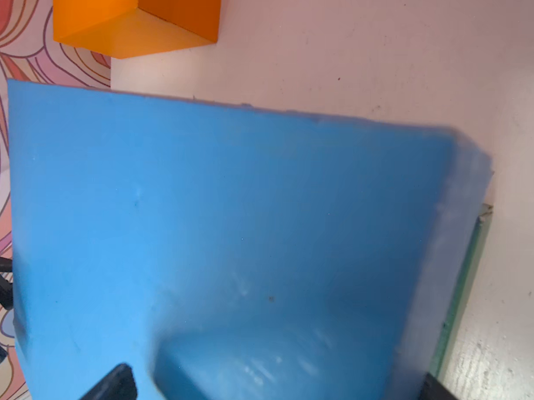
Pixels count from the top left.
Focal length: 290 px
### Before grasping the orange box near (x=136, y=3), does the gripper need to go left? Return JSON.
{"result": true}

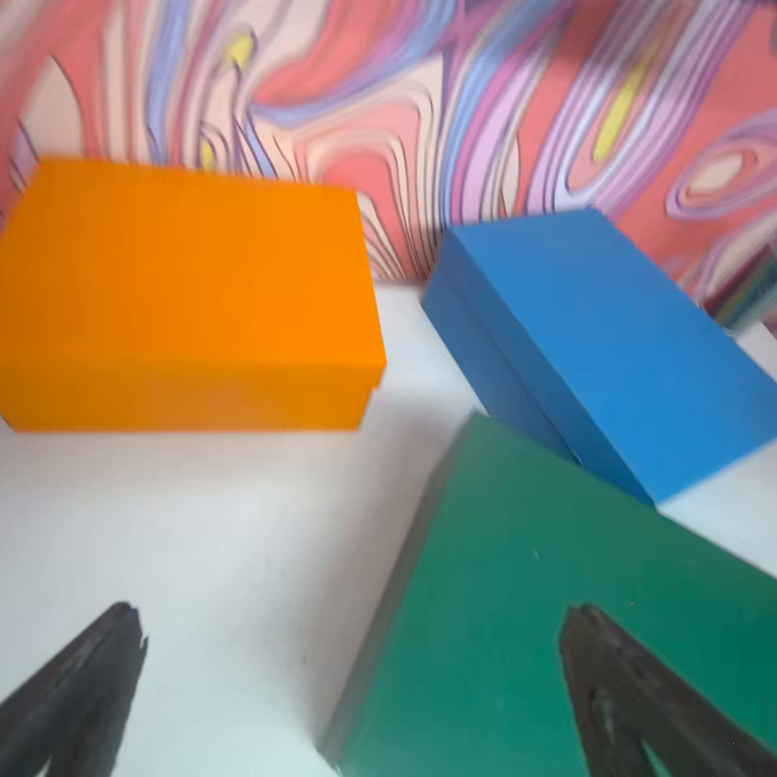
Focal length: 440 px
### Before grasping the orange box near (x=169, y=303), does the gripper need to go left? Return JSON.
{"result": true}

